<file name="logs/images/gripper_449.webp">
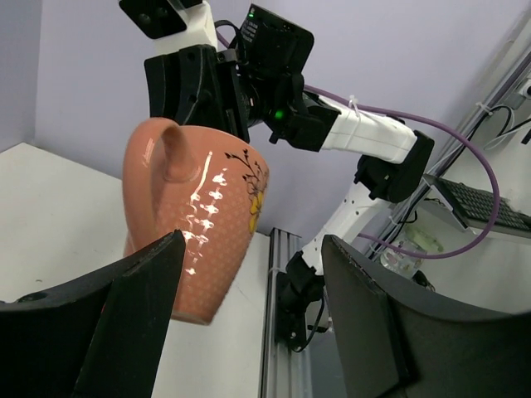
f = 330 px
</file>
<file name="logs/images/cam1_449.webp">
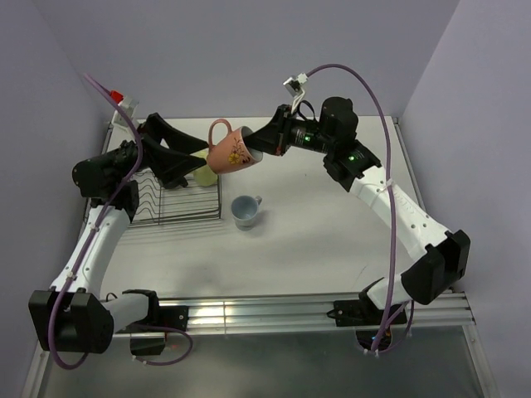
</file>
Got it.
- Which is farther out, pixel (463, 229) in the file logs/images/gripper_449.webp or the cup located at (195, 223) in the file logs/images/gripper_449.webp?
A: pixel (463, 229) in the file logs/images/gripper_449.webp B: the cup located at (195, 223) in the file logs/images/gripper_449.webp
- A
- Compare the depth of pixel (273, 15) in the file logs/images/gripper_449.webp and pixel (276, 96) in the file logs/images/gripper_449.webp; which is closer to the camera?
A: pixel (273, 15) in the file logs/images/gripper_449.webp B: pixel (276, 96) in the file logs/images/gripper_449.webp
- A
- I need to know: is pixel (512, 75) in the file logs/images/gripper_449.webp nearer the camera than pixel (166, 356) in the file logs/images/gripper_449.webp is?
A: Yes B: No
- B
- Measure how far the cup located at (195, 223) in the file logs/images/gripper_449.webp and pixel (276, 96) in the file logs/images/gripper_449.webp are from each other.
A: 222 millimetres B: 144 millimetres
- A
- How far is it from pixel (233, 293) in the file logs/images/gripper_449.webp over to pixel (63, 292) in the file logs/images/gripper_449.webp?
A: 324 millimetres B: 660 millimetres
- B
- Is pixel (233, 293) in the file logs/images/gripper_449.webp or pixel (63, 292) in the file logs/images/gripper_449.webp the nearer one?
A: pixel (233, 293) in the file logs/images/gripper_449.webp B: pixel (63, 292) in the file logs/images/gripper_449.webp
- B
